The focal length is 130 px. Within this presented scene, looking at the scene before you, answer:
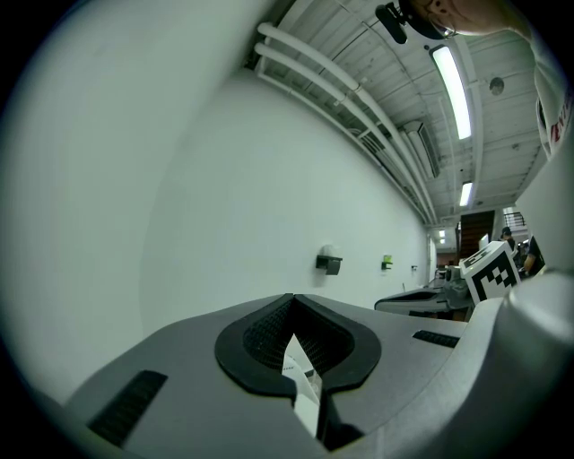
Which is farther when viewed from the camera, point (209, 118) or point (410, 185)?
point (410, 185)

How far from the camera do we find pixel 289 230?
2.836ft

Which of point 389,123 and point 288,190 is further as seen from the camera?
point 389,123

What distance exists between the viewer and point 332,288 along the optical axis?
1.018 metres

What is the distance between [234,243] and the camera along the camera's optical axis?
68.7cm

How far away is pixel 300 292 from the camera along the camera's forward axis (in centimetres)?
86.3

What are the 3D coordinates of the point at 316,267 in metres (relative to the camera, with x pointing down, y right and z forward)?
(0.285, 0.183, 0.951)

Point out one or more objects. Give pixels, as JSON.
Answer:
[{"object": "toilet", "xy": [304, 395]}]

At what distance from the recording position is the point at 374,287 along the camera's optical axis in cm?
137.5

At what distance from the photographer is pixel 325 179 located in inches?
42.54

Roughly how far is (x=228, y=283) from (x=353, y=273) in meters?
1.069

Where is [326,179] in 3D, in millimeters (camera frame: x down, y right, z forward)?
(-412, 305, 1091)

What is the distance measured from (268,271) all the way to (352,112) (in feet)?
5.256

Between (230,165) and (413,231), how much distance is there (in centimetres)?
367.1

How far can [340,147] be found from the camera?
4.147ft

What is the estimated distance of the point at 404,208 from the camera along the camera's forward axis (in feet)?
7.414

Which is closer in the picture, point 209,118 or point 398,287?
point 209,118

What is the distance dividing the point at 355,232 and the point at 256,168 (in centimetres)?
103.4
